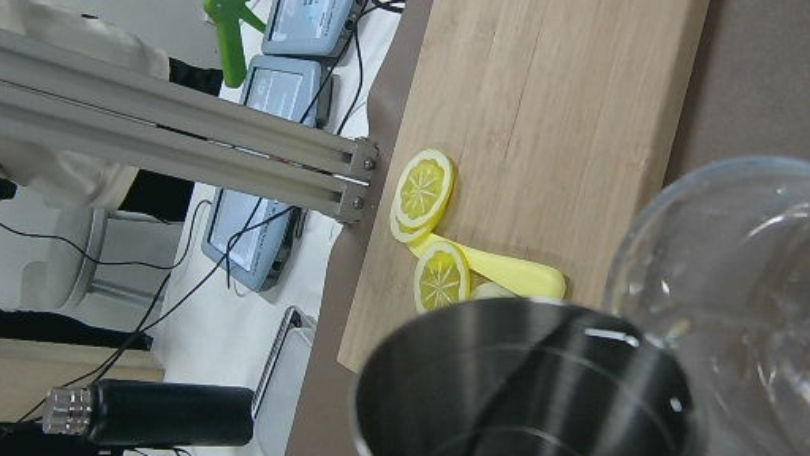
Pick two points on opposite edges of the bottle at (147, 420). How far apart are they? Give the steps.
True size ~ 7.0 cm
Opposite edges: (147, 382), (147, 445)
Apparent size = 445 - 382 = 63 px
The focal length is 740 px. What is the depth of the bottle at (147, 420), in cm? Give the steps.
Depth = focal length * true size / apparent size = 740 * 7.0 / 63 = 82.2 cm
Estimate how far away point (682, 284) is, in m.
0.163
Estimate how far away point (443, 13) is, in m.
0.554
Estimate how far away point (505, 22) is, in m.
0.494
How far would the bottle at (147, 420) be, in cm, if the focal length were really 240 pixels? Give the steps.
Depth = focal length * true size / apparent size = 240 * 7.0 / 63 = 26.7 cm
